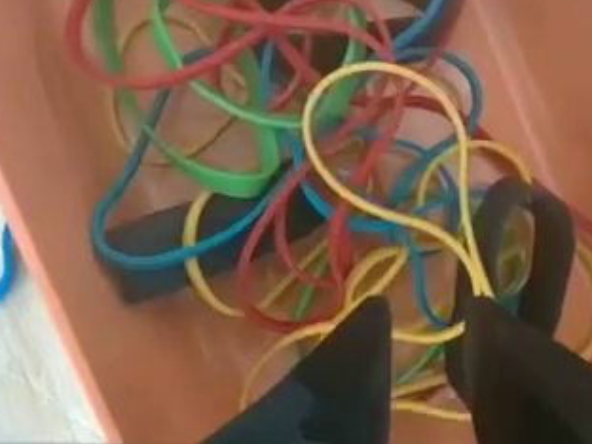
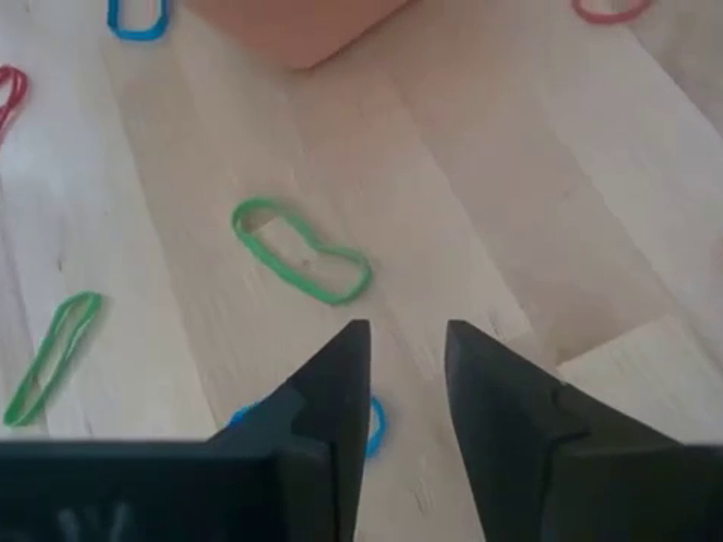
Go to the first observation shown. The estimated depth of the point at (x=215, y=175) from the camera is 5.9 inches.
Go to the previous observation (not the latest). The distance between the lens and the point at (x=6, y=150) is 5.2 inches.
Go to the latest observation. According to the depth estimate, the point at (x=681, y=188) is 7.1 inches from the camera.
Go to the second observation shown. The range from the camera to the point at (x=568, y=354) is 7.1 inches.
